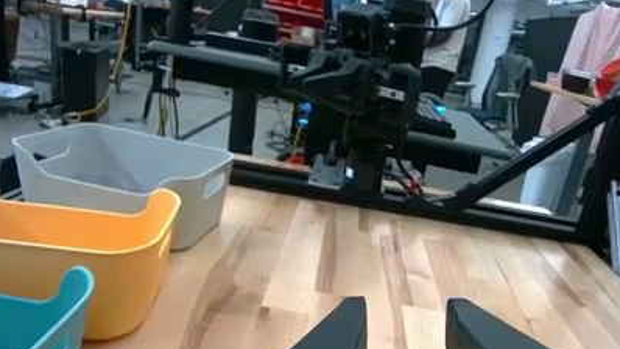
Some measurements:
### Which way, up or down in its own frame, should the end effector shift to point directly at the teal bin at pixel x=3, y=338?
Down.

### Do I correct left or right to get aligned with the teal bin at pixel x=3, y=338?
Left.

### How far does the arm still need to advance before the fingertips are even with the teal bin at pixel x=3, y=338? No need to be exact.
~17cm.

